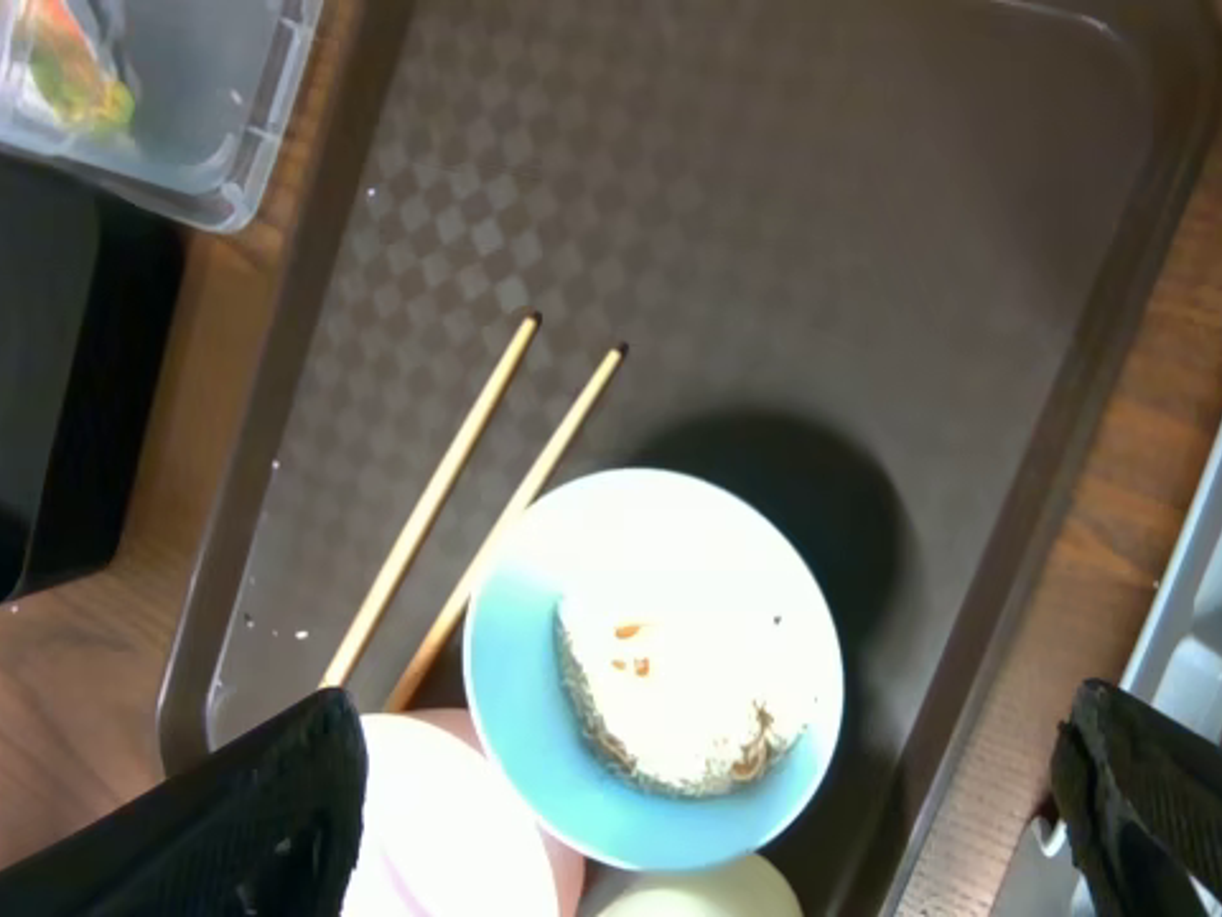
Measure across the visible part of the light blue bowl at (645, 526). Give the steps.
Real span ≈ 12.3 cm
Edge pixels: (529, 512), (782, 828)
Span in pixels = sqrt((782 - 529)^2 + (828 - 512)^2) = 405 px
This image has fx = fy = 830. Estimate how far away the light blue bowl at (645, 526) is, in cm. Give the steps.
Distance from the camera = focal length * real span / span in pixels = 830 * 12.3 / 405 = 25.2 cm
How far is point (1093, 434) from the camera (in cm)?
24.8
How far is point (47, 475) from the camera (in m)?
0.334
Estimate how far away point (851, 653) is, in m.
0.271
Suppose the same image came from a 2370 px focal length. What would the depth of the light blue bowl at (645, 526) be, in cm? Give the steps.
Distance from the camera = focal length * real span / span in pixels = 2370 * 12.3 / 405 = 72.0 cm
